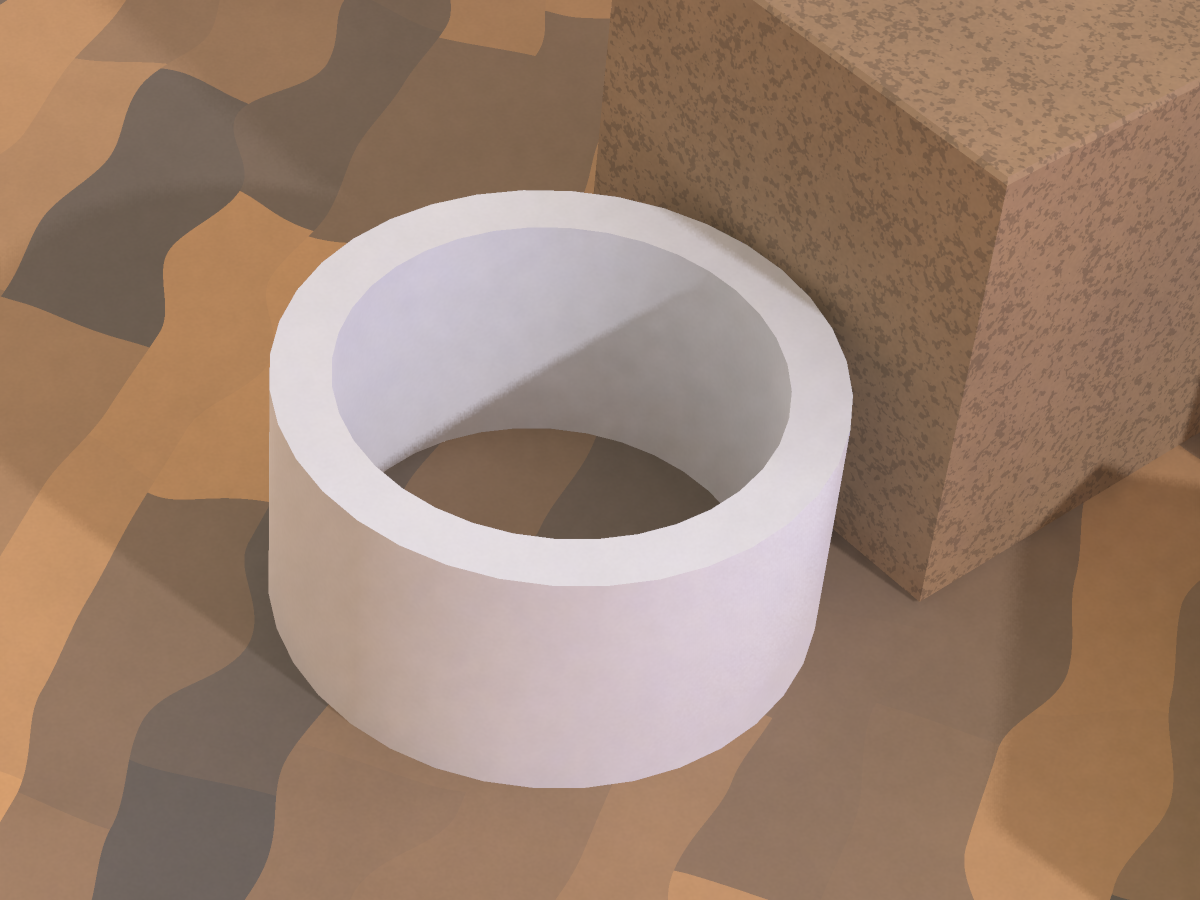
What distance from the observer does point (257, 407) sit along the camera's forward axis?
1.901 feet

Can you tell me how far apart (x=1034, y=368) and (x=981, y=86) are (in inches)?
2.07

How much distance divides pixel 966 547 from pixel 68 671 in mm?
157

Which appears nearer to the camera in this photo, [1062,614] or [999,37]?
[999,37]

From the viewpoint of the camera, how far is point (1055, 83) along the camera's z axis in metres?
0.509

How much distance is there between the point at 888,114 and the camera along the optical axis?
1.660 feet

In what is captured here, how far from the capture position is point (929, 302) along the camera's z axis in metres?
0.518

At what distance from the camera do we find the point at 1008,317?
0.516 meters

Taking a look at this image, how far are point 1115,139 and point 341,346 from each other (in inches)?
5.19

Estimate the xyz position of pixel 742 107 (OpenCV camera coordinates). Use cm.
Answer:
(2.4, -5.8, 53.5)

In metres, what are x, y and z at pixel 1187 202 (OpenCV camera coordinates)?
(0.099, -0.042, 0.535)

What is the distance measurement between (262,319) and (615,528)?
84 mm

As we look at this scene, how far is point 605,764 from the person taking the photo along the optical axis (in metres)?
0.517

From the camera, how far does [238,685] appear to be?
0.530 metres

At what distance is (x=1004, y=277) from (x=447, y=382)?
0.364 feet

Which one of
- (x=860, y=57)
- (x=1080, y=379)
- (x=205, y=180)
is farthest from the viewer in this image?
(x=205, y=180)

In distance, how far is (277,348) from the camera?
0.520 m

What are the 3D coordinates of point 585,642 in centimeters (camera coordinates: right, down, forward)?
(-0.2, 3.0, 49.5)

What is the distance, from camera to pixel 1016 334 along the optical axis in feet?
1.710

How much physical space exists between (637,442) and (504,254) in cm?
4.9

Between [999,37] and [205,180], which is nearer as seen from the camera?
[999,37]

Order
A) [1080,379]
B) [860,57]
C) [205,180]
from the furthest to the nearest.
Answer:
1. [205,180]
2. [1080,379]
3. [860,57]
